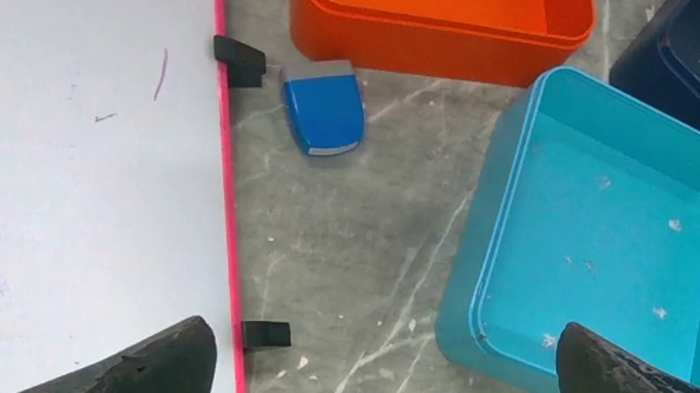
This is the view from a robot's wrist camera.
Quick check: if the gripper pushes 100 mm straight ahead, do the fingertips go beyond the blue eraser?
No.
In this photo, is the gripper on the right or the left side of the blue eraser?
right
